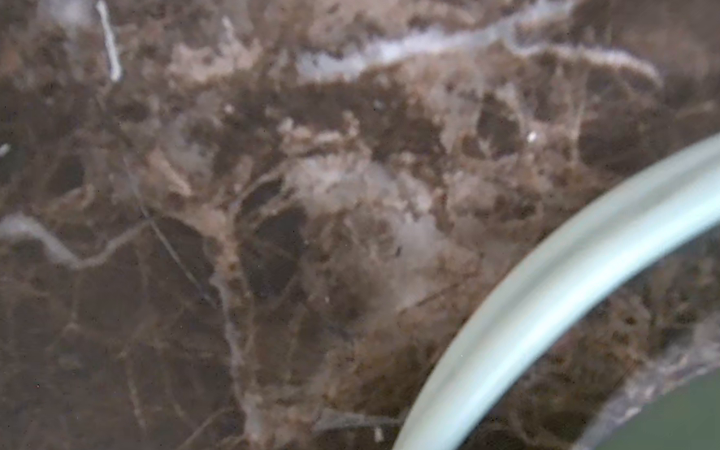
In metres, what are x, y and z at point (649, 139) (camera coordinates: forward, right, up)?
(0.090, 0.049, 0.013)

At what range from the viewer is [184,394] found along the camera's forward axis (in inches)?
3.82

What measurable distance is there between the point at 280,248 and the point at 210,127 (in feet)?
0.074

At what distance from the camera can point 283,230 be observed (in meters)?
0.097

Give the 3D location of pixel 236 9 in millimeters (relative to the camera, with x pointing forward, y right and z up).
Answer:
(100, -20, 33)

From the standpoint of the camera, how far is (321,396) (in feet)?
0.308

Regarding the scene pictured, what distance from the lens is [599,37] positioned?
0.303 ft

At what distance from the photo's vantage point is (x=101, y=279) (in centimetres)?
10.0

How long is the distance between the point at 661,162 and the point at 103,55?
96 mm

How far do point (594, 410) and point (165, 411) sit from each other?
7.5 centimetres

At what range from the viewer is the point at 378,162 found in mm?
96

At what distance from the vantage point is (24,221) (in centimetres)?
10.3

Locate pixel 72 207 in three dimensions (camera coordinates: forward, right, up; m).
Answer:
(0.102, -0.049, 0.002)

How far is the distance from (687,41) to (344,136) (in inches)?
2.34

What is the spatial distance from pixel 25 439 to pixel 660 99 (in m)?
0.123

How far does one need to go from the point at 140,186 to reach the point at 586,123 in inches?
3.02

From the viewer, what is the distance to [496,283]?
9.1 centimetres

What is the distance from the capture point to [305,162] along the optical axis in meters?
0.097
